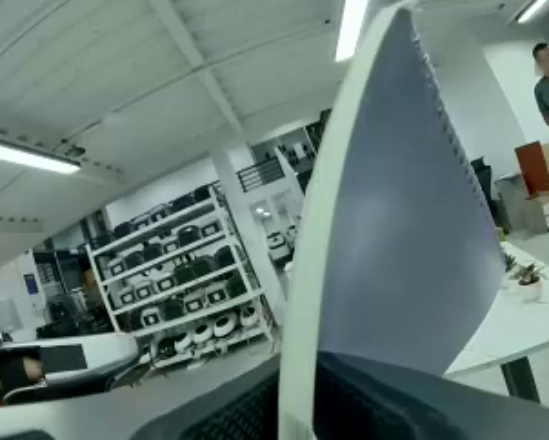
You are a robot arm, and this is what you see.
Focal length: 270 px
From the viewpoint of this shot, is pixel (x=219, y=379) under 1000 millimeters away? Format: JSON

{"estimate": false}

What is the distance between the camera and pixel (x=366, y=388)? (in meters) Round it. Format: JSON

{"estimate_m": 0.08}

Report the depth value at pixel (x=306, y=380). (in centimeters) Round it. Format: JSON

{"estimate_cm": 7}

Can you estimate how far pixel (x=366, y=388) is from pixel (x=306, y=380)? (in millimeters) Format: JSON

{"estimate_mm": 20}

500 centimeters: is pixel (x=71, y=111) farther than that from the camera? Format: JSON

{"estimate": false}

